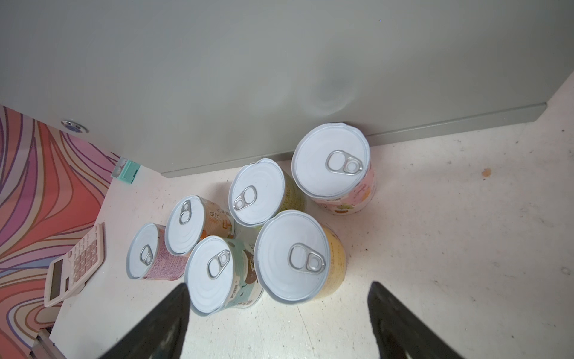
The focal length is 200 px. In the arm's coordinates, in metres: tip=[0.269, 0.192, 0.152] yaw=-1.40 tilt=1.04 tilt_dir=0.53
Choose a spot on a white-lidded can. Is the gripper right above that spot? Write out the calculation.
White-lidded can: pixel (331, 170)
Where the gripper would land: (331, 290)
Offset right in the picture ~ 0.018 m
Offset up in the picture ~ 0.093 m
Picture right, in the arm's axes = (cos(yaw), sin(yaw)) = (cos(-1.40), sin(-1.40)) = (0.170, -0.985)
Picture up, in the arm's axes = (-sin(yaw), cos(yaw)) = (0.985, 0.170)
Move = offset right * picture right + offset up * picture up = 0.018 * (0.170, -0.985) + 0.093 * (0.985, 0.170) = (0.095, -0.002) m
New position = tip + move = (0.269, 0.192) + (0.095, -0.002) = (0.364, 0.190) m
Distance to move = sqrt(0.095**2 + (-0.002)**2) = 0.095 m
Lined up (within 0.02 m)? 0.095 >= 0.02, so no
